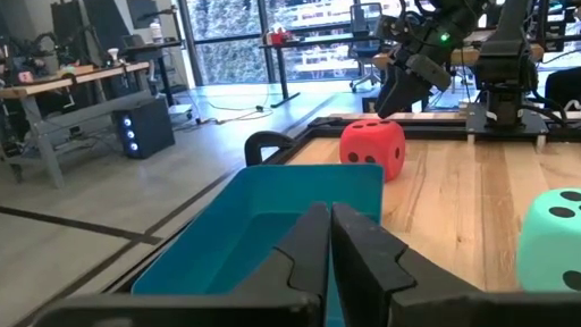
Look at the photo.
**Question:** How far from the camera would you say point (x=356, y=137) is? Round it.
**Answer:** 55 cm

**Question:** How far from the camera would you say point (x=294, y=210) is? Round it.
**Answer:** 49 cm

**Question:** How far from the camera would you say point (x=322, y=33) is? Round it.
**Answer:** 454 cm

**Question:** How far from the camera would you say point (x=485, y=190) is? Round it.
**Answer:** 49 cm

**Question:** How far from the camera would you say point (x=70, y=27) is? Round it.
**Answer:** 350 cm

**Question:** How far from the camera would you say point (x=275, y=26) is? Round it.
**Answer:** 483 cm

